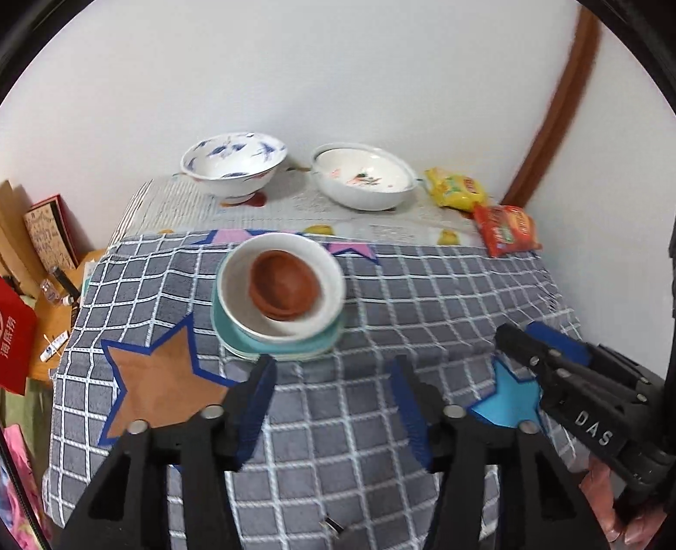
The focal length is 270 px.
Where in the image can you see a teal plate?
[268, 345]

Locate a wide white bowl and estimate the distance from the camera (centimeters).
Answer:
[366, 176], 53.1 centimeters

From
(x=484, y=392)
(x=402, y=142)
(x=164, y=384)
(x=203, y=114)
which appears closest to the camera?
(x=164, y=384)

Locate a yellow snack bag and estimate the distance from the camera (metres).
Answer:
(454, 187), 0.515 metres

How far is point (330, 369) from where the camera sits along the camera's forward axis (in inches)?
10.45

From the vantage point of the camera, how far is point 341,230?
0.412 m

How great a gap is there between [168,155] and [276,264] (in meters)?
0.409

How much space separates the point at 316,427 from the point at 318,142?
20.10 inches

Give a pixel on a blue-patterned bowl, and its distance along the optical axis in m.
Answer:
[234, 165], 0.459 m

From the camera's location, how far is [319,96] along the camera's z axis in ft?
1.421

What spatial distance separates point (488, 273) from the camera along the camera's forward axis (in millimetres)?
428

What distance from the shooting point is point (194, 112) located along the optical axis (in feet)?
1.281

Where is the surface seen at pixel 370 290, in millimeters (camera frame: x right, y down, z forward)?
(44, 21, 357)

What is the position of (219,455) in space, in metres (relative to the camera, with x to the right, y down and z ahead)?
(-0.034, 0.051, 0.058)

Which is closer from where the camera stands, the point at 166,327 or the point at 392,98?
the point at 166,327

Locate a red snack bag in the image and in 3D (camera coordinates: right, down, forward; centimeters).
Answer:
[506,230], at (34.2, -9.5, 45.9)

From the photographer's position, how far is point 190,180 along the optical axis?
1.480ft

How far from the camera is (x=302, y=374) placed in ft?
0.840

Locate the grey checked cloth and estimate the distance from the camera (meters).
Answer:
(381, 295), 0.354 meters

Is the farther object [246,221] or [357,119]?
[357,119]

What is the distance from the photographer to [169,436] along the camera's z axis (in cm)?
6.0

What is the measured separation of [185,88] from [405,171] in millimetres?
462

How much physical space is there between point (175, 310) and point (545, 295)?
2.059 ft
